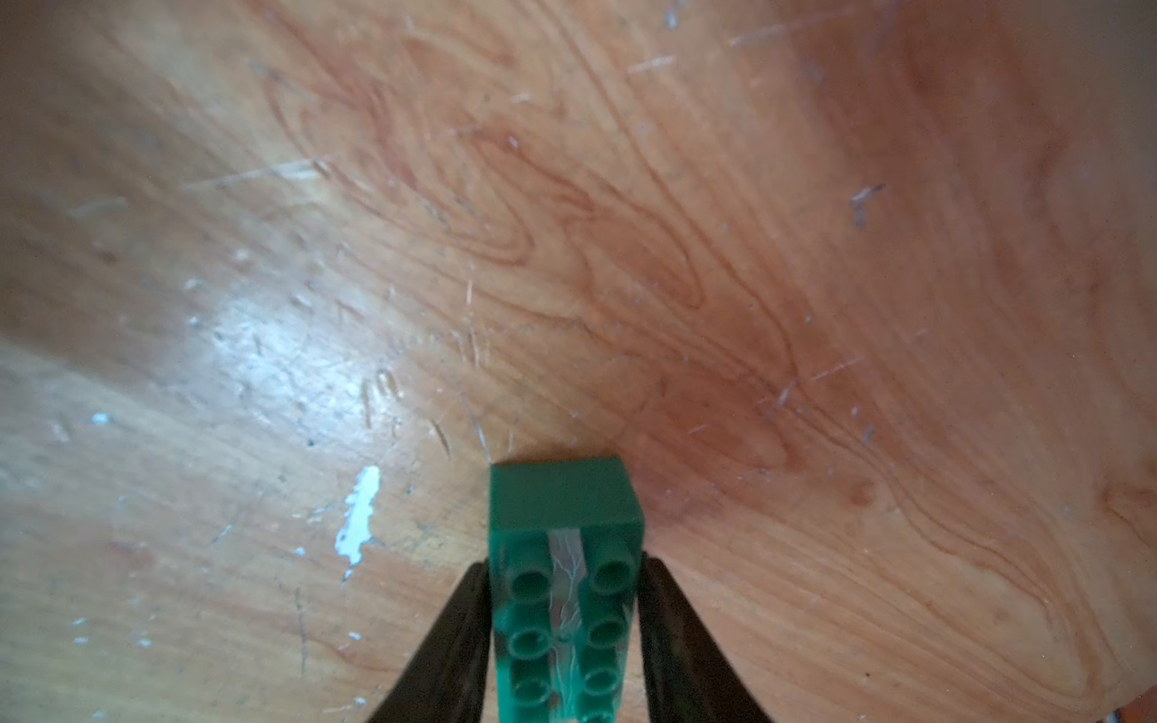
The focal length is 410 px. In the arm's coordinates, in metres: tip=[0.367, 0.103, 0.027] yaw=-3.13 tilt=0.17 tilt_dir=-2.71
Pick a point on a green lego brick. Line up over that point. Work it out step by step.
Green lego brick: at (564, 508)
Spot straight below the gripper: (569, 583)
Error right in the picture ≈ -0.002 m
Error up in the picture ≈ 0.024 m
Picture right, in the arm's axes = (cos(yaw), sin(yaw)) = (cos(-3.13), sin(-3.13)) = (-1.000, -0.012)
Picture up, in the arm's axes = (-sin(yaw), cos(yaw)) = (0.012, -1.000)
Move = error right × picture right + error up × picture up = -0.002 × (-1.000, -0.012) + 0.024 × (0.012, -1.000) = (0.002, -0.024) m
Goal = tip + move = (0.367, 0.103) + (0.002, -0.024) = (0.369, 0.079) m
Length of the move = √(0.002² + (-0.024)²) = 0.024 m
Lined up before moving (within 0.02 m)? 0.024 ≥ 0.02, so no
